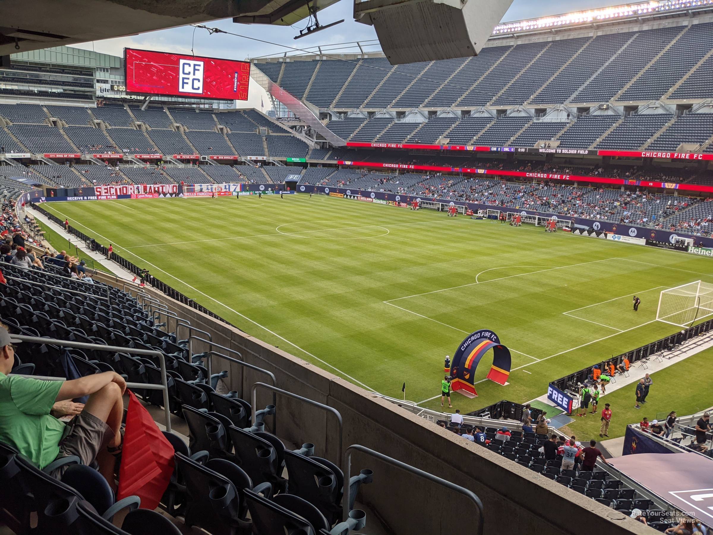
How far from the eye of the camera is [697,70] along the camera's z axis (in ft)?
192

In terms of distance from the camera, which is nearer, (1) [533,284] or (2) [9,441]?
(2) [9,441]

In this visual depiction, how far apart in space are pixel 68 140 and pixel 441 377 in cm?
7511

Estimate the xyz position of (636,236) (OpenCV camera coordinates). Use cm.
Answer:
(2699, -302, 4891)

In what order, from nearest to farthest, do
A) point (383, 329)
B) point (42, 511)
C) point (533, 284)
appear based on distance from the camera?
1. point (42, 511)
2. point (383, 329)
3. point (533, 284)

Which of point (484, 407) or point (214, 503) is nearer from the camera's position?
point (214, 503)

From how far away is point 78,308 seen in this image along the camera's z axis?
36.7 ft

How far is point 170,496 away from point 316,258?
1289 inches

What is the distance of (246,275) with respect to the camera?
3209 centimetres

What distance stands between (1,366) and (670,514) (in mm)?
11222

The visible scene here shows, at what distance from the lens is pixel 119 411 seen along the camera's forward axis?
14.8 feet

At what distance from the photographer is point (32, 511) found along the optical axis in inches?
149

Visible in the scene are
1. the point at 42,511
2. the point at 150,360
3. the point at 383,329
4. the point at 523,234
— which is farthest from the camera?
the point at 523,234

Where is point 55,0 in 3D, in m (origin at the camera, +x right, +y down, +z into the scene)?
(-4.18, -3.71, 7.05)

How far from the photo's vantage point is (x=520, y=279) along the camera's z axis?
3338cm

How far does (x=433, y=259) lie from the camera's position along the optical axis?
38.1 metres

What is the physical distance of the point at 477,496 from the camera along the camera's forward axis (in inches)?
176

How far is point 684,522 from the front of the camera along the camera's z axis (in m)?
8.59

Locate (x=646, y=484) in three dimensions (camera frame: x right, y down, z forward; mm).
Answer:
(6054, 4521, 10609)

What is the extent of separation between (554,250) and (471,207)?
850 inches

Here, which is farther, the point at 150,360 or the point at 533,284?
the point at 533,284

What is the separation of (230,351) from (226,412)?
2932 millimetres

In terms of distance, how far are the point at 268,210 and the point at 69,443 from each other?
189 ft
